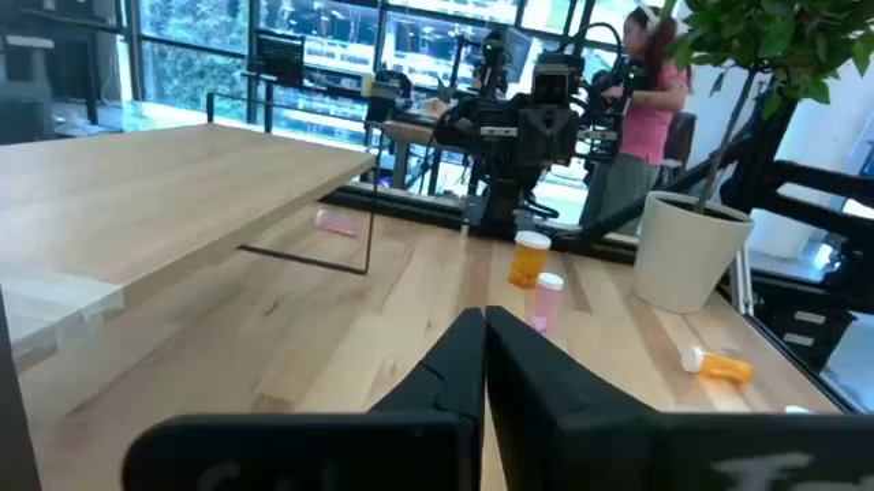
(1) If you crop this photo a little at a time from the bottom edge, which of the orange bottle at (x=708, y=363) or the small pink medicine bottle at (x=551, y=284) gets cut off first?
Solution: the orange bottle
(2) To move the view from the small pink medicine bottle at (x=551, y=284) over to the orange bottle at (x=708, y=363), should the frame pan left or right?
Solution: right
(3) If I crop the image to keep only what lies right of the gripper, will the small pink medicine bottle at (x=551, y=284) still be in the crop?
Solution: yes
